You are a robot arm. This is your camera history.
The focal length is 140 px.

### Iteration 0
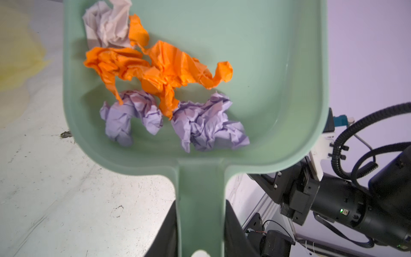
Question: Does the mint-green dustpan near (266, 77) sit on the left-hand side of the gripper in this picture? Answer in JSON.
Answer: {"estimate": false}


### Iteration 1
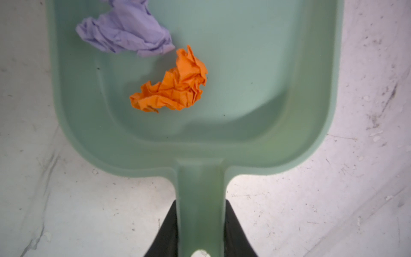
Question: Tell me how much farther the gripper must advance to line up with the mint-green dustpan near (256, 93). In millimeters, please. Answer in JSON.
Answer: {"estimate_mm": 35}

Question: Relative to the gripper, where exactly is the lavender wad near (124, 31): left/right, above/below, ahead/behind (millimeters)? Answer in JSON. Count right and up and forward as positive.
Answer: {"right_mm": -41, "up_mm": 96, "forward_mm": 32}

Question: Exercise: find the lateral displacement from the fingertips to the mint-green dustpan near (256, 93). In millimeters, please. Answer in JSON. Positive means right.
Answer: {"right_mm": 38}

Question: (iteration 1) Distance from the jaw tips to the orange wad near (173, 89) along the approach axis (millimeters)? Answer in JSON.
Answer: {"estimate_mm": 22}


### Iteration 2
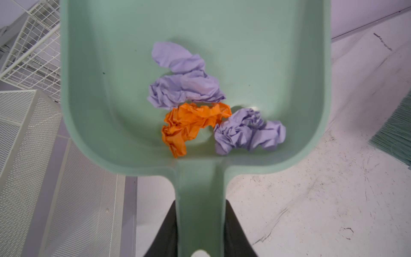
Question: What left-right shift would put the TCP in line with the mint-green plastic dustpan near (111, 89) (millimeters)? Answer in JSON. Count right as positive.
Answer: {"right_mm": -61}


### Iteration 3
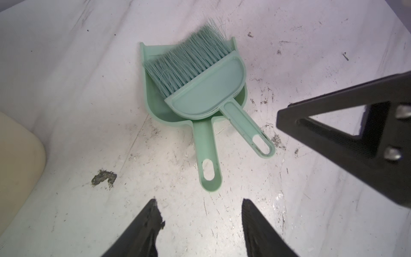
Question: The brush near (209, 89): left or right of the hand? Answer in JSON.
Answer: {"estimate": "right"}

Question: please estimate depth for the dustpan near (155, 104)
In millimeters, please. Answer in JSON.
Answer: {"estimate_mm": 192}

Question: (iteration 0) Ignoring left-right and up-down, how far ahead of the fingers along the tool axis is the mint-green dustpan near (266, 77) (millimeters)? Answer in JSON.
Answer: {"estimate_mm": 38}

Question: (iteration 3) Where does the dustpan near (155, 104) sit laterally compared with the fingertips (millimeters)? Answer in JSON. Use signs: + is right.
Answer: {"right_mm": -59}

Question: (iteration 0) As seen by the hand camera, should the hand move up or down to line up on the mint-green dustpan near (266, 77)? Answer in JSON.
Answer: {"estimate": "up"}

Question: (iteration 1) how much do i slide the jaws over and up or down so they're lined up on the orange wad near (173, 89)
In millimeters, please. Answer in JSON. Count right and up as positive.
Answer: {"right_mm": -15, "up_mm": 68}

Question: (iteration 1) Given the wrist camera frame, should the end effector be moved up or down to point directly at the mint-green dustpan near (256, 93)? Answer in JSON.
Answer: {"estimate": "up"}

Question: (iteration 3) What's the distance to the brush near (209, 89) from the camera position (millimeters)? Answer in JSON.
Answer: {"estimate_mm": 194}

